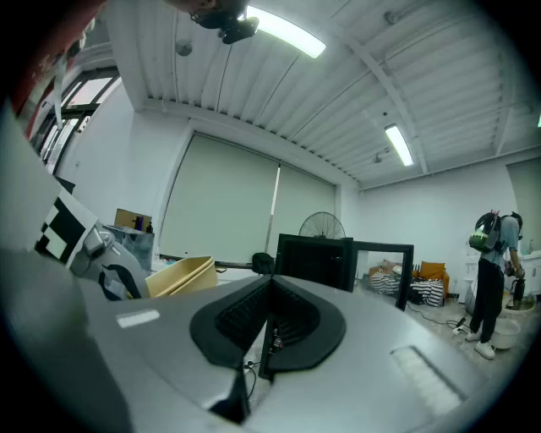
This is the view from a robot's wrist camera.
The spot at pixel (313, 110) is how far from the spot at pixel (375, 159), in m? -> Taking depth into account, the spot at pixel (375, 159) and the spot at pixel (313, 110) are 1.400 meters apart.
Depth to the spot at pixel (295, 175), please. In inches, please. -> The depth of the spot at pixel (295, 175) is 106.3 inches.
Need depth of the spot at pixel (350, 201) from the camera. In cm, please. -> Measured from the camera, the spot at pixel (350, 201) is 315.1 centimeters away.
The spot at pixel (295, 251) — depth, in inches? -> The spot at pixel (295, 251) is at a depth of 26.1 inches.
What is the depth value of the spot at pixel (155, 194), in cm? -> Looking through the camera, the spot at pixel (155, 194) is about 142.8 centimeters away.
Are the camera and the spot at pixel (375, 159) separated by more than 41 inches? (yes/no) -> Yes.
